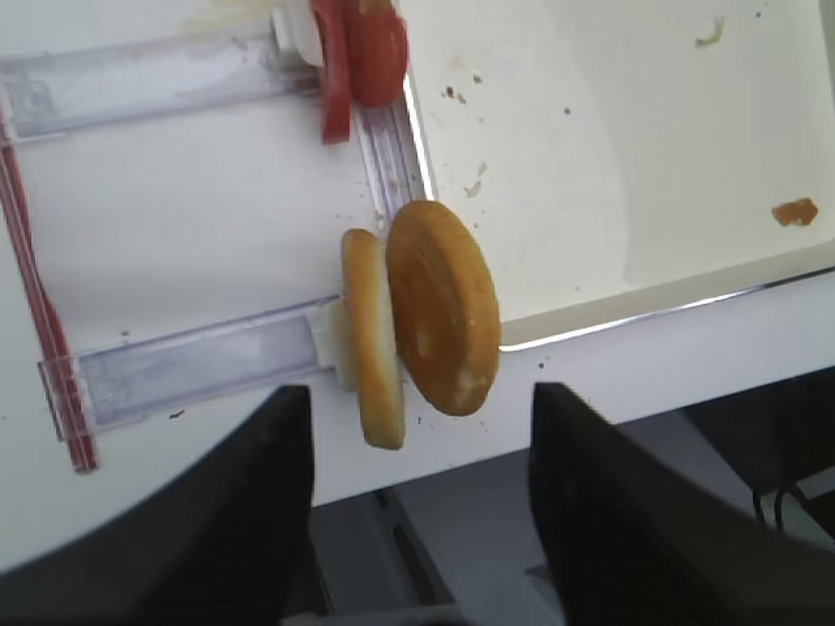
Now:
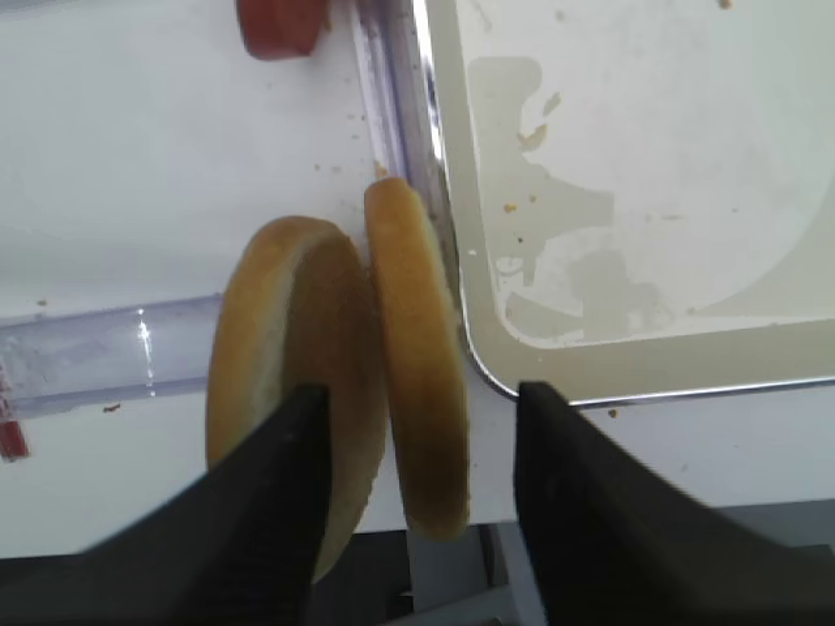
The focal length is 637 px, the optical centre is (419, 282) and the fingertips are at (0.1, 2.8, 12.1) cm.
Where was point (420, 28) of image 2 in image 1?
[413, 123]
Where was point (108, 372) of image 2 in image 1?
[178, 383]
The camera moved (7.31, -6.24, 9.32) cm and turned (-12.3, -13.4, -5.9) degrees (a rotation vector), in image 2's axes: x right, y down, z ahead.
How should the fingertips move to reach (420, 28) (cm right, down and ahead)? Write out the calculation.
In image 1: (413, 123)
Lens distortion: small
Without the rotation = (413, 123) rotated by (12.3, 13.4, 5.9) degrees = (597, -32)
Shift in x = 597 − 420 = 177 px
Pixels from centre = 597 − 419 = 178 px
Depth = (focal length × move right − pixels from centre × move ahead) ÷ shift = (637 × 7.31 − 178 × 9.32) ÷ 177 = (4656.47 − 1658.96) ÷ 177 = 2997.51 ÷ 177 = 16.9 cm
Right of the camera = (x − centre x) × depth ÷ focal length = (420 − 419) × 16.9 ÷ 637 = 0.0 cm
Down from the camera = (y − centre y) × depth ÷ focal length = (28 − 282) × 16.9 ÷ 637 = -6.7 cm
From the fingertips = (right, down, depth) − fingertips = (0.0, -6.7, 16.9) − (0.1, 2.8, 12.1) = (-0.1, -9.5, 4.8) cm
Between the fingers? no
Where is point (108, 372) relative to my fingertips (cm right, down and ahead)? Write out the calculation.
In image 1: (178, 383)
Lens distortion: small
Without the rotation = (178, 383) rotated by (12.3, 13.4, 5.9) degrees = (337, 227)
Shift in x = 337 − 108 = 229 px
Pixels from centre = 337 − 419 = -82 px
Depth = (focal length × move right − pixels from centre × move ahead) ÷ shift = (637 × 7.31 − (-82) × 9.32) ÷ 229 = (4656.47 − (-764.24)) ÷ 229 = 5420.71 ÷ 229 = 23.7 cm
Right of the camera ≈ -11.4 cm
Down from the camera ≈ 3.3 cm
From the fingertips = (right, down, depth) − fingertips = (-11.4, 3.3, 23.7) − (0.1, 2.8, 12.1) = (-11.5, 0.5, 11.6) cm
Between the fingers? no
